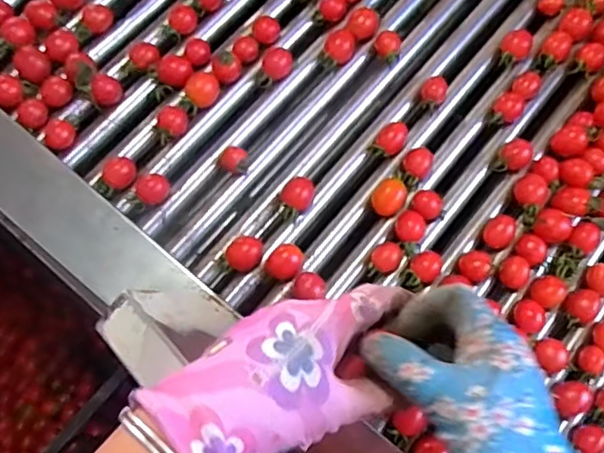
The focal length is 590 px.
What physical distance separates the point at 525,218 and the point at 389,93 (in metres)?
0.17

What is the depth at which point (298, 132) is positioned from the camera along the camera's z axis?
1.777 feet

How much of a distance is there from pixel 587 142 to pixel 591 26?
0.12 m

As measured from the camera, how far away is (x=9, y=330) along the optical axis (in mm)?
877

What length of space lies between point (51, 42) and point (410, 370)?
424mm

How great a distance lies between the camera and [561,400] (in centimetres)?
46.5

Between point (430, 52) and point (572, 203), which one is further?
point (430, 52)

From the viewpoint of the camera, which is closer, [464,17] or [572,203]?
[572,203]

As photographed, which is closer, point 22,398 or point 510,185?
point 510,185

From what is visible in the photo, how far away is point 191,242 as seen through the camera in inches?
19.95

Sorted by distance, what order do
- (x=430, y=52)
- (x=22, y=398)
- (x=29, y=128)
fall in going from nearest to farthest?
(x=29, y=128) < (x=430, y=52) < (x=22, y=398)

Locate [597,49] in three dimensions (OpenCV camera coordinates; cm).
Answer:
(28.5, -17.0, 54.7)

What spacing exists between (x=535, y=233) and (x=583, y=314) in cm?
7.9

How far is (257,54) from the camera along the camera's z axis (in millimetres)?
541

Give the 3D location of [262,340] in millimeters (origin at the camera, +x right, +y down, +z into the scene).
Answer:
(-20, 59, 306)

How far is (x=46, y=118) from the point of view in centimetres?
51.0

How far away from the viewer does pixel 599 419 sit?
0.47 m

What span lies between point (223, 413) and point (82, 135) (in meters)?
0.33

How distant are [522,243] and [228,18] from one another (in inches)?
13.37

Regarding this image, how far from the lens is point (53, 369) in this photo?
2.851 ft

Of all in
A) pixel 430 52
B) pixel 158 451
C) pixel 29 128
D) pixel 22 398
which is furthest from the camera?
pixel 22 398

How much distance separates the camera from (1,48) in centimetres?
51.5

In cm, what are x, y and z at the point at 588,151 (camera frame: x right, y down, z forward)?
(26.4, -6.9, 52.4)
